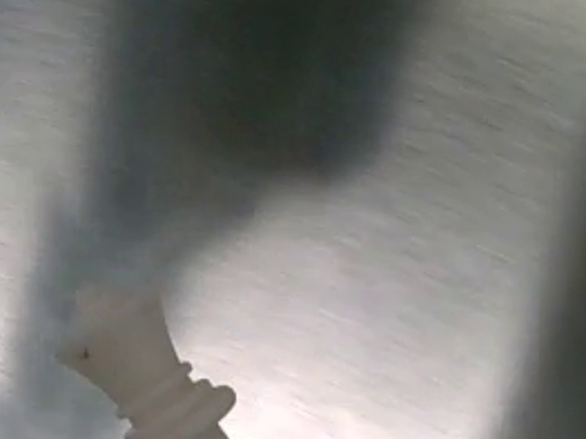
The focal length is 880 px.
The spot at (531, 148) sits 15.0 cm from the camera.
Measured from the camera, the spot at (437, 223) is 15.1 cm away.
The estimated depth of the spot at (14, 221) from the camera is 14.5 cm.
The spot at (538, 377) lies at a distance from the spot at (14, 221) of about 9.5 cm.
The distance from the camera to the spot at (518, 239) comes out to 15.3 cm.
The vector from the spot at (518, 239) to the spot at (575, 221) has a length of 1.1 cm.
From where the picture was taken, the spot at (538, 377) is about 15.7 cm away.
